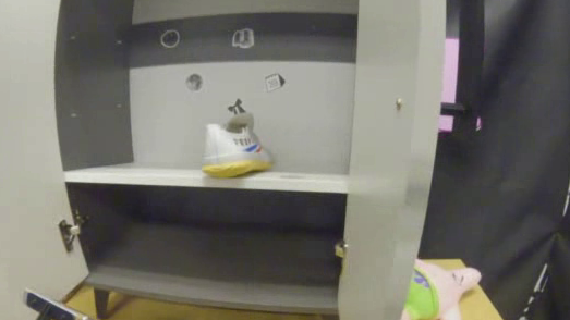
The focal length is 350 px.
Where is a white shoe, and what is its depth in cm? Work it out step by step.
Pixel: (235, 155)
Edges: (205, 153), (259, 140)
Size in the image = sqrt((259 - 205)^2 + (153 - 140)^2) = 56 px
Physical size: about 7.1 cm
Distance = focal length * physical size / size in the image = 350 * 7.1 / 56 = 44.4 cm
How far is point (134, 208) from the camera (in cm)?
72.9
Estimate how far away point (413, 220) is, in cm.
20.9
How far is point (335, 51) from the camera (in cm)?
64.1
